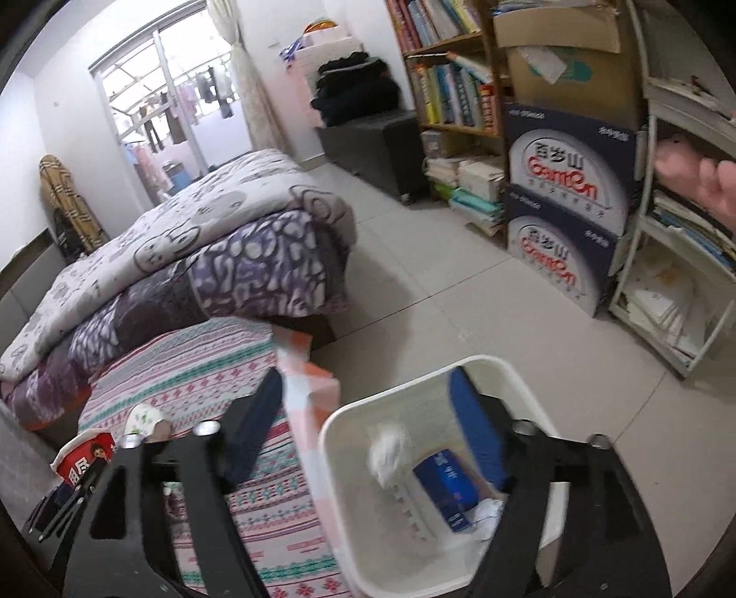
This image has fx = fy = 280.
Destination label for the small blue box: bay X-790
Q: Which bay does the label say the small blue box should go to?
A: The small blue box should go to bay X-790.
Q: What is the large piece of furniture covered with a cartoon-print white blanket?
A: A bed
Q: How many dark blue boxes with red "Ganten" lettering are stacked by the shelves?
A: Two boxes
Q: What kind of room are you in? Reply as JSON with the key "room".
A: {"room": "bedroom"}
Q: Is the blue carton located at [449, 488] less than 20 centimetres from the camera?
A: no
